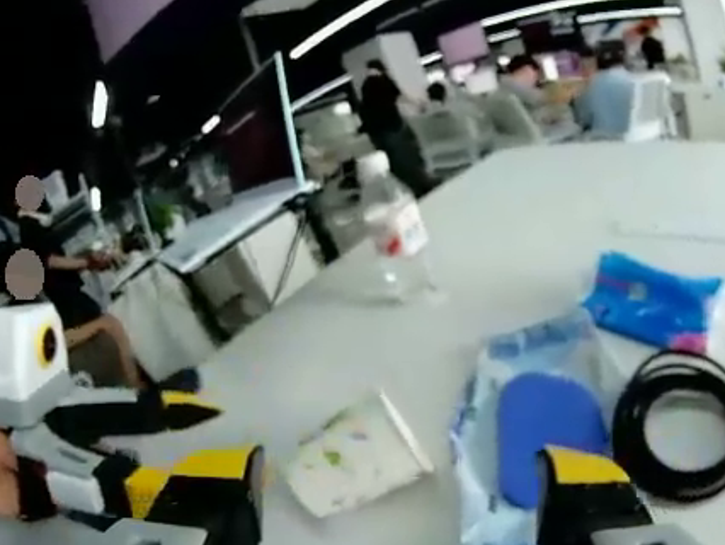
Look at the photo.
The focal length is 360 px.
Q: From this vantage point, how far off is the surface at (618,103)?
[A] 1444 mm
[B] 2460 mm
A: [A]
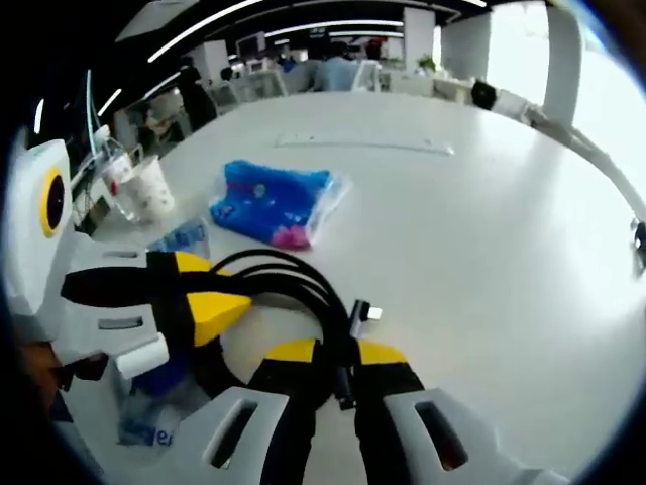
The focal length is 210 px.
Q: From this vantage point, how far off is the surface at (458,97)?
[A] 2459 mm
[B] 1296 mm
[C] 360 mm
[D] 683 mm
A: [A]
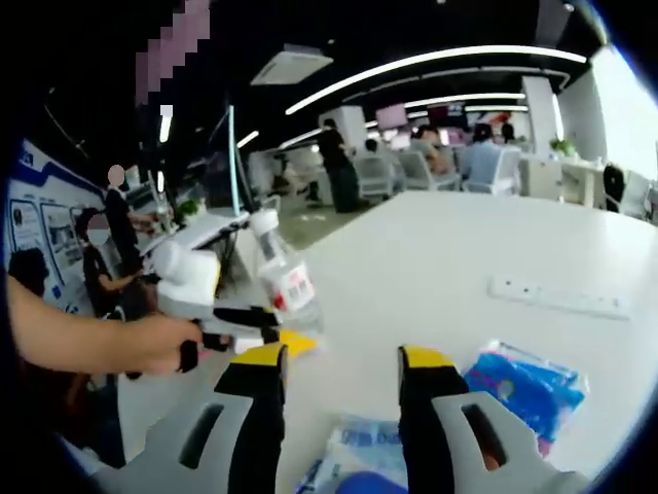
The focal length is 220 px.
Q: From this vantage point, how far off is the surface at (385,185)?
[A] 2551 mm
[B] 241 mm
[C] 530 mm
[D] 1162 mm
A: [A]
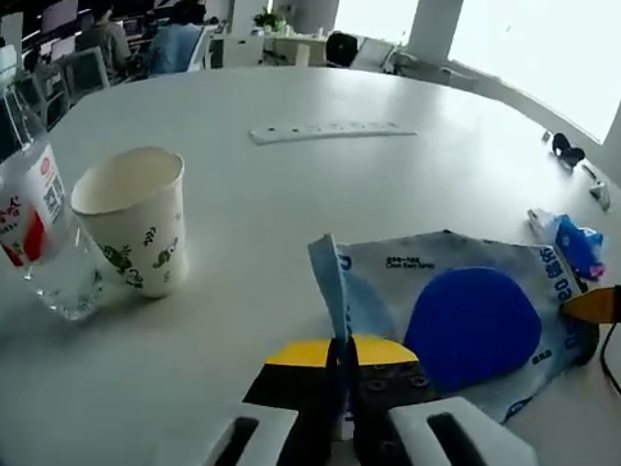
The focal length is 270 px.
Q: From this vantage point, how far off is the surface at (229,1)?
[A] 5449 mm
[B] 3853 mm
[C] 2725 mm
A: [B]
